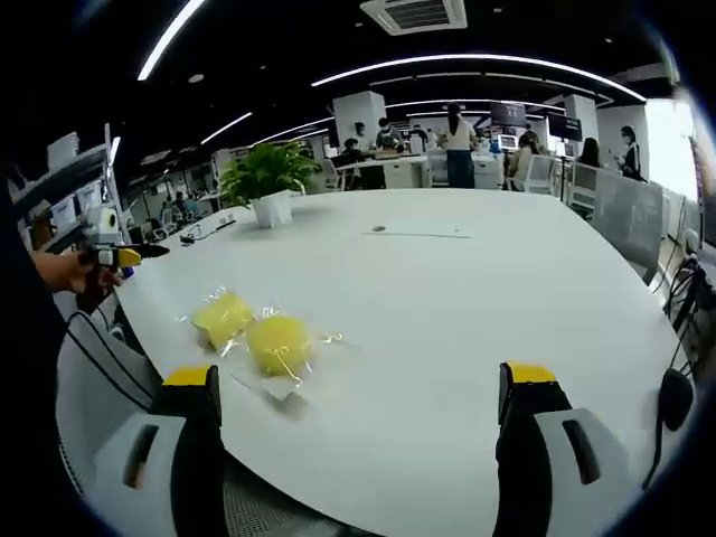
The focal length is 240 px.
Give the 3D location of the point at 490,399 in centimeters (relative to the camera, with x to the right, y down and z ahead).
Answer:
(13.1, 13.6, 18.1)

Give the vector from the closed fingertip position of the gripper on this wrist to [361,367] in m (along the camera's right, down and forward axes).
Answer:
(-0.009, 0.063, 0.127)

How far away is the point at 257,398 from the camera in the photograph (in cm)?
22.3

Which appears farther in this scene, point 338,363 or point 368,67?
point 368,67

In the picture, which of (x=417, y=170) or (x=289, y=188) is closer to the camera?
(x=289, y=188)

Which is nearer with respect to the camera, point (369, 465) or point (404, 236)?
point (369, 465)

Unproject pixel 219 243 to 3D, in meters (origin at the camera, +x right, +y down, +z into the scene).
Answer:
(-0.566, -0.086, 0.833)

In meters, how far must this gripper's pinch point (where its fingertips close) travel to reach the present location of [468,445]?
0.135

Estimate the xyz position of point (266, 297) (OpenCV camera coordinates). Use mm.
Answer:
(-177, 62, 423)

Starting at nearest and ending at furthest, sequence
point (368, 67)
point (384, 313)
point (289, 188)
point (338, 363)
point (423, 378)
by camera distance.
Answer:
point (423, 378) < point (338, 363) < point (384, 313) < point (289, 188) < point (368, 67)

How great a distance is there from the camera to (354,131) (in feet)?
16.582

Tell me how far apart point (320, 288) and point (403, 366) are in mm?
228

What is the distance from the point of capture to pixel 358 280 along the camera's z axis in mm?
431

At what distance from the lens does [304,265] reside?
1.699 ft

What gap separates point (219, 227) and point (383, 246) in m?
0.976

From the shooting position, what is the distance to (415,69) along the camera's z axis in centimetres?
365.2

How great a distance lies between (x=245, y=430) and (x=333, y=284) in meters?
0.291

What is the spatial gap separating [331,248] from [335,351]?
0.335m

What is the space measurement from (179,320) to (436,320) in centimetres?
49.4

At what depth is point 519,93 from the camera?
393.6 cm

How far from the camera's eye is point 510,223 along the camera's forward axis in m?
0.572

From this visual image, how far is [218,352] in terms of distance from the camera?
29.5cm

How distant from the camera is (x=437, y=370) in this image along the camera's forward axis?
231 millimetres

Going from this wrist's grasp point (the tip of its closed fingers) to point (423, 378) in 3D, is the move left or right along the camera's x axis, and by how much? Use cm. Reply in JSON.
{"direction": "right", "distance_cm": 5.7}

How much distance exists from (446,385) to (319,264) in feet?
1.231

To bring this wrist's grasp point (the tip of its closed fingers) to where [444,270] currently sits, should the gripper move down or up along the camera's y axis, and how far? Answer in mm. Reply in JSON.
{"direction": "up", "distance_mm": 45}

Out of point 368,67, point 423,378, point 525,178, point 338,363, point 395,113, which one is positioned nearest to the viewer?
point 423,378
